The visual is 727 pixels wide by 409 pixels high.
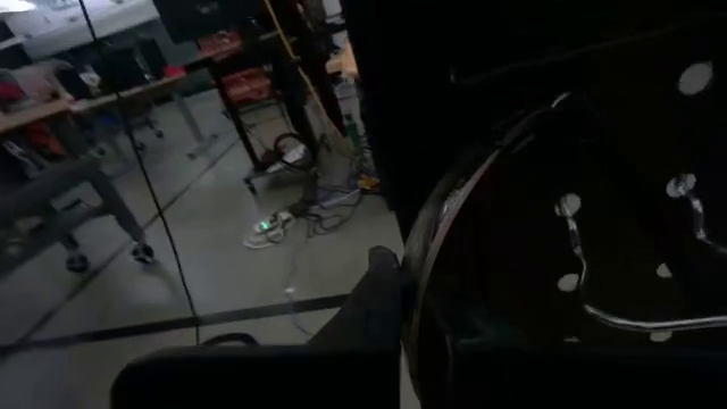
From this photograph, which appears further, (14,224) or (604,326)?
(14,224)

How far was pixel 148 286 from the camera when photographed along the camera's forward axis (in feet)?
6.807

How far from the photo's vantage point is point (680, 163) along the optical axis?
10.8cm

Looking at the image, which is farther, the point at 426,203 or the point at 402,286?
the point at 426,203

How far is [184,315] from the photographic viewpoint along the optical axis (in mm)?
1762

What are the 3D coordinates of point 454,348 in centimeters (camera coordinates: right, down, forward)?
(1.5, 2.3, 6.0)

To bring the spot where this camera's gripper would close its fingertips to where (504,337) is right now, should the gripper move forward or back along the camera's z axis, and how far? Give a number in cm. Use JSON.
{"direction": "back", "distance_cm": 5.0}

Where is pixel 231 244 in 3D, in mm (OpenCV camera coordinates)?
(-805, 221, 2188)

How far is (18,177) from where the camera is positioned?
80.12 inches

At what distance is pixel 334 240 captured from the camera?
1.933m

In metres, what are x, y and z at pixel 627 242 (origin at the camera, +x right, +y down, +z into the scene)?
(0.088, 0.012, 0.123)

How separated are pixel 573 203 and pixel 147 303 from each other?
7.390 ft

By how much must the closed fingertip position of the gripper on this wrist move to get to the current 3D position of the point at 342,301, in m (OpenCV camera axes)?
(-0.110, 0.376, 1.439)

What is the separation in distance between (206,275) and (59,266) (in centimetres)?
150.3

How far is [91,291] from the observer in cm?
220.1

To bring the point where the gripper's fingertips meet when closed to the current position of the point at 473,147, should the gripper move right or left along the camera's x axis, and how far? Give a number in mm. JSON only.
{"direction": "right", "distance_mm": 22}

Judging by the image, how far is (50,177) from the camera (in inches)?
76.43

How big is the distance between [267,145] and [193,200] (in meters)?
0.739

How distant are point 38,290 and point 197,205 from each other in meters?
1.116

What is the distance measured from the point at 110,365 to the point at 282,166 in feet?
5.038

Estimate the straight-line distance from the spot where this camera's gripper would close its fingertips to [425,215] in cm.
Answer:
1.9

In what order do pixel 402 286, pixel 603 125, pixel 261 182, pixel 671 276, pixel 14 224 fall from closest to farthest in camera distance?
pixel 402 286, pixel 603 125, pixel 671 276, pixel 14 224, pixel 261 182

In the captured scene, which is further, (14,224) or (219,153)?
(219,153)

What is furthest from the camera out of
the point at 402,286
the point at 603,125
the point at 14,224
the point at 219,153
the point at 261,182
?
the point at 219,153

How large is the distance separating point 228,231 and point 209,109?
8.425ft

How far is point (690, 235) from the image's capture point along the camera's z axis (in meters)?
0.118

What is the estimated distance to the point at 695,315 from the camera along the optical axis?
0.436 ft
